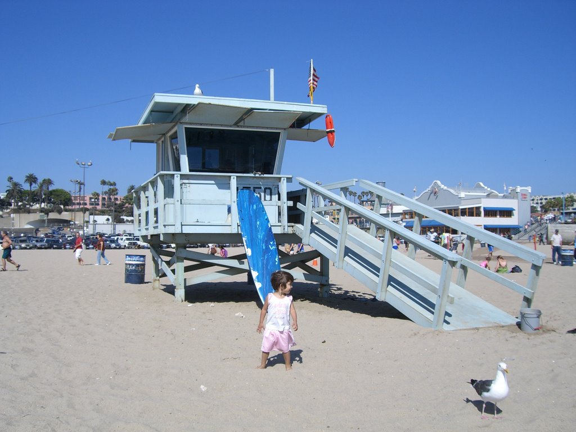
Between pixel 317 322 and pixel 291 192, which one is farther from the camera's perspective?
pixel 291 192

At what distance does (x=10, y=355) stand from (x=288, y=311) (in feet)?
11.4

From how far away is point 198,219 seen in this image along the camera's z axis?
31.3ft

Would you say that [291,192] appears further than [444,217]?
Yes

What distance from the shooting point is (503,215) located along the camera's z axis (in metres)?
62.4

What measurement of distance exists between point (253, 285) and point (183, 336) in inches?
253

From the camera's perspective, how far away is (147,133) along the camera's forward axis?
36.2 ft

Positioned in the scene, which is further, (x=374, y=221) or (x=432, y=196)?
(x=432, y=196)

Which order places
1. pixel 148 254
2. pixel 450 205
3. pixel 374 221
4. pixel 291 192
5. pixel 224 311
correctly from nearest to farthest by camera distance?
1. pixel 374 221
2. pixel 224 311
3. pixel 291 192
4. pixel 148 254
5. pixel 450 205

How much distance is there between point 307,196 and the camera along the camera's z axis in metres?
9.56

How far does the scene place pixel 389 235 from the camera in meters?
7.58

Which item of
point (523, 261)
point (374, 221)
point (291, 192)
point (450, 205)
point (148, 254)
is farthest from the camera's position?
point (450, 205)

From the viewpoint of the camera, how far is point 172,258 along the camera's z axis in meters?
11.0

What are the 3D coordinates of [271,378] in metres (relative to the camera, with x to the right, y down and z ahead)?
(-0.17, 1.73, 5.34)

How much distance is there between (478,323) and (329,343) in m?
2.22

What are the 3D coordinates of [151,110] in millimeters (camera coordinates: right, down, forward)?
(-2765, -2138, 10125)

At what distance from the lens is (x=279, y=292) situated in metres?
5.62

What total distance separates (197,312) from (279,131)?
4124 mm

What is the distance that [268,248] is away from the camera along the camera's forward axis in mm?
9289

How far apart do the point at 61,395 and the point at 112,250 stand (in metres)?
48.7

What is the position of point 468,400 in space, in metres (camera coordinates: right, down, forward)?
(1.63, 1.66, 4.51)

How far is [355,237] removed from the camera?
8.79 metres

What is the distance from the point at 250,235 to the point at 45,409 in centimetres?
533
